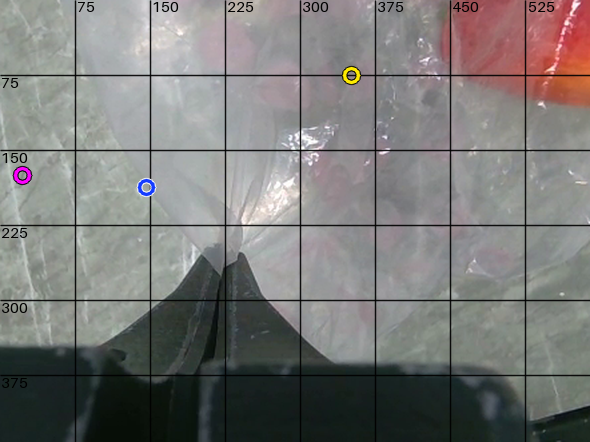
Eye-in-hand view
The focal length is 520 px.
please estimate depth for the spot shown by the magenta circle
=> 29.1 cm.
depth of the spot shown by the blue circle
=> 29.3 cm.
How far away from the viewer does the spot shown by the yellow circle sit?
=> 26.7 cm.
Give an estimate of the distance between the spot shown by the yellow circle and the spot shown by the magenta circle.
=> 19.6 cm.
